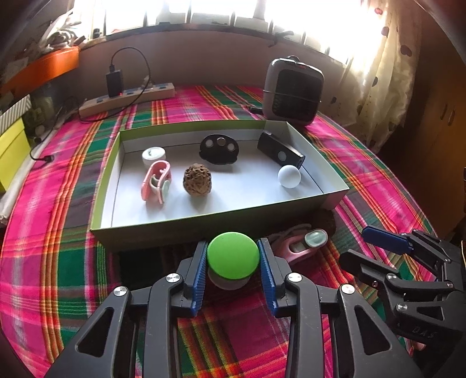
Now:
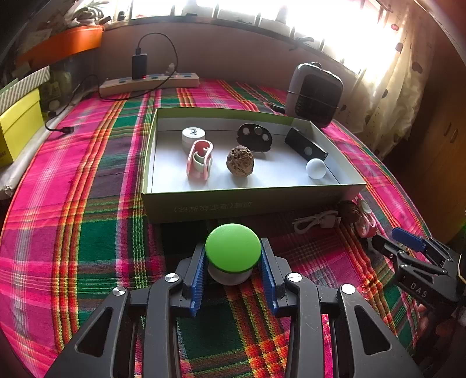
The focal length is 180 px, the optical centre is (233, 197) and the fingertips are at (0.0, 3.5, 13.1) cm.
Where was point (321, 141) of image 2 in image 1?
[299, 142]
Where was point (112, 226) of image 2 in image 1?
[82, 254]
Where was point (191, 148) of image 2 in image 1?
[148, 171]
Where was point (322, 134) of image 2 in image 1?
[299, 135]
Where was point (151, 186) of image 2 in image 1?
[110, 216]
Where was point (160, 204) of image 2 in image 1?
[109, 238]
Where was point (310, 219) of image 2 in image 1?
[273, 237]
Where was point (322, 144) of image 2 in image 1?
[300, 145]
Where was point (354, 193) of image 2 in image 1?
[335, 200]
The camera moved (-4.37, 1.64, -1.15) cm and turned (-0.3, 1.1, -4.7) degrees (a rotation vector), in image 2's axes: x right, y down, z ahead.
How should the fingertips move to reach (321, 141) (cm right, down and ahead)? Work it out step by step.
Same point in image 1: (299, 142)
Lens distortion: too large to triangulate
Depth by eye ≈ 24.8 cm
Right of the camera ≈ 13.9 cm
Down from the camera ≈ -8.9 cm
From the fingertips = (right, down, depth) - fingertips = (13.9, -8.9, 24.8) - (0.0, 3.5, 13.1) = (13.9, -12.4, 11.7) cm
Between the fingers? no
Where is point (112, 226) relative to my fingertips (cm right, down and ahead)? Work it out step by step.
Same point in image 1: (82, 254)
Lens distortion: too large to triangulate
Depth by eye ≈ 12.3 cm
Right of the camera ≈ -9.9 cm
Down from the camera ≈ 2.3 cm
From the fingertips = (right, down, depth) - fingertips = (-9.9, 2.3, 12.3) - (0.0, 3.5, 13.1) = (-9.9, -1.2, -0.8) cm
Between the fingers? no
